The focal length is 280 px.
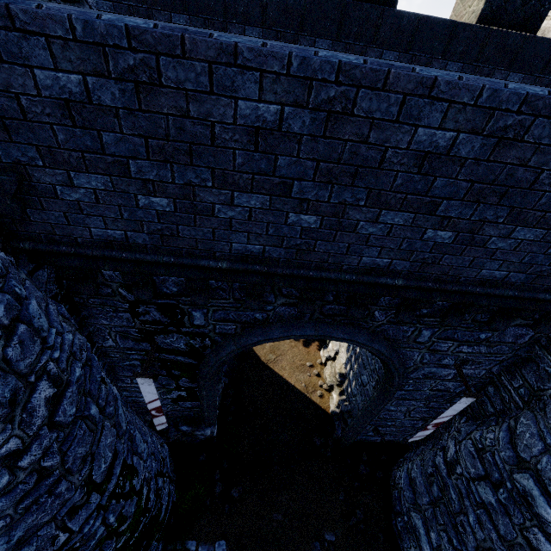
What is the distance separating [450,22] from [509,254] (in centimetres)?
443

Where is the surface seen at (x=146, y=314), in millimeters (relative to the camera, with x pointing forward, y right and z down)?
(5574, -2604, 793)

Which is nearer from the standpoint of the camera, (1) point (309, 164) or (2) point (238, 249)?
(1) point (309, 164)

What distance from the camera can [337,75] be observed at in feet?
8.46

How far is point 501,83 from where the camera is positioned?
2.66 m

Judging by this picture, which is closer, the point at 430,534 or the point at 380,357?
the point at 380,357

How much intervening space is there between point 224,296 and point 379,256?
2.85m

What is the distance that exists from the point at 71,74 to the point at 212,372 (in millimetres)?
5842

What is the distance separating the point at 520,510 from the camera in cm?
557

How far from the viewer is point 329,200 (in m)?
3.41

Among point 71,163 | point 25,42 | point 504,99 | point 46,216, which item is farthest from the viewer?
point 46,216

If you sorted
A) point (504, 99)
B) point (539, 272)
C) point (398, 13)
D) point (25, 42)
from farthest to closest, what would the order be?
point (398, 13), point (539, 272), point (504, 99), point (25, 42)

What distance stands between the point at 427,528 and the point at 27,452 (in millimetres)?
10031

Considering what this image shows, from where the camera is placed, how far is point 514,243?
3.85m

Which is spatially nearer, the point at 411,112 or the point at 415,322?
the point at 411,112

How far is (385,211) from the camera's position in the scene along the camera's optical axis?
3514mm

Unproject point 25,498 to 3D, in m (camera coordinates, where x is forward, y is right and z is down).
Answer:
(3.37, -3.06, 2.72)

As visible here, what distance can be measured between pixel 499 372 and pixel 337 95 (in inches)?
316

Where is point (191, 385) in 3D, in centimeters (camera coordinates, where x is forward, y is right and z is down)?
(752, -229, 300)

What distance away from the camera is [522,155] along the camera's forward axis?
10.0 feet

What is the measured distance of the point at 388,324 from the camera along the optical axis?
5.79 meters

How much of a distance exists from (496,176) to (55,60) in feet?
15.4

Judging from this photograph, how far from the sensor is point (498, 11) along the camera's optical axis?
212 inches
